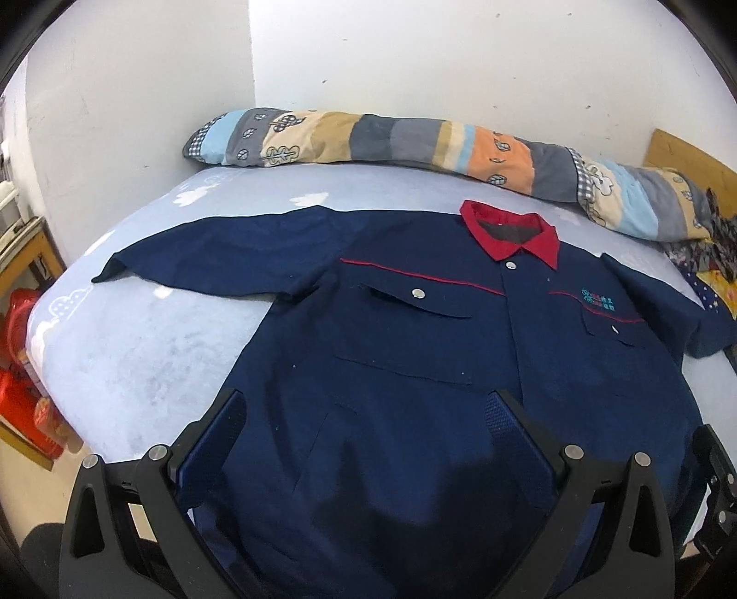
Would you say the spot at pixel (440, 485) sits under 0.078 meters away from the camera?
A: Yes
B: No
B
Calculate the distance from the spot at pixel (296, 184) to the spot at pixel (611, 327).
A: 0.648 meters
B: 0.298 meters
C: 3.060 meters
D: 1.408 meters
A
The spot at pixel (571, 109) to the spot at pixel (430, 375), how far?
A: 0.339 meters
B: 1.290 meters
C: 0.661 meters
B
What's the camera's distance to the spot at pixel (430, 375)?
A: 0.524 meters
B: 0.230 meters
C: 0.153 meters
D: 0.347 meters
B
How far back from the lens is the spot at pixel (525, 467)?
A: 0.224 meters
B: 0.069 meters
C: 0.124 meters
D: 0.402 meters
B
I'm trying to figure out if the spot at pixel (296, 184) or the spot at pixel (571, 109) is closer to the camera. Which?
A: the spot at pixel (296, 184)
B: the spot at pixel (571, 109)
A
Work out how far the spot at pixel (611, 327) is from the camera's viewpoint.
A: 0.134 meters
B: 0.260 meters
B
